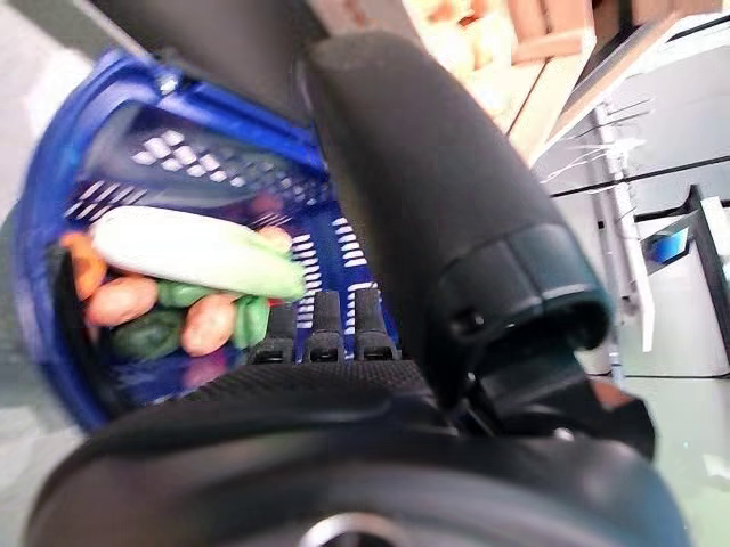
What's the depth to point (193,57)?
A. 570 millimeters
B. 312 millimeters
-> A.
Along the viewing direction, how far away is point (299,173)?
A. 3116 millimeters
B. 437 millimeters
C. 1619 millimeters
D. 841 millimeters
-> B.
Out of point (478,336) and point (405,19), which is closer in?
A. point (405,19)
B. point (478,336)
-> B.
Along the viewing direction, how far away is point (260,182)?
A. 441 millimeters
B. 224 millimeters
-> A.
camera to point (37,312) longer than camera to point (156,170)?
A. Yes
B. No
-> B.
Distance between point (156,170) and point (405,19) please
A. 88 millimeters
B. 297 millimeters
C. 162 millimeters
D. 48 millimeters
-> B.
